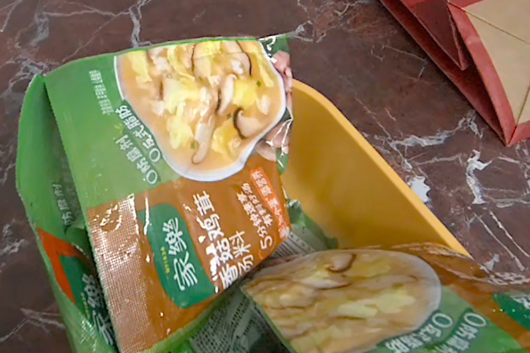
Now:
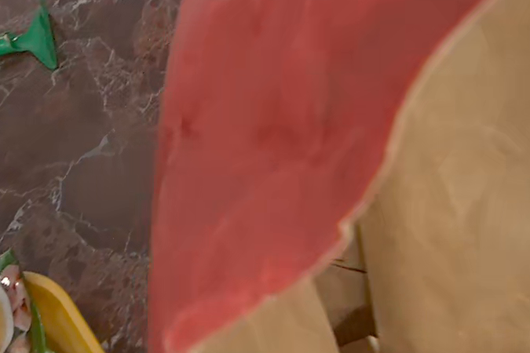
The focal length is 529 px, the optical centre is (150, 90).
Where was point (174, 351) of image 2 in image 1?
moved
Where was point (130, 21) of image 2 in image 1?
out of view
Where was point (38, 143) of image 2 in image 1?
[227, 14]
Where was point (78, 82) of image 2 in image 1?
out of view
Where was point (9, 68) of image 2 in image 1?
out of view
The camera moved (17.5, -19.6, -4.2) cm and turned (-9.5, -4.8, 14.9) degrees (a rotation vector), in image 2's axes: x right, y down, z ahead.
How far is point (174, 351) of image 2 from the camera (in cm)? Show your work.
Match in image 1: it moved, so can't triangulate
Depth ~ 6.3 cm
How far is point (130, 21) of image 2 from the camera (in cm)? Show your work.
Match in image 1: out of view, so can't triangulate
Depth ~ 51.0 cm
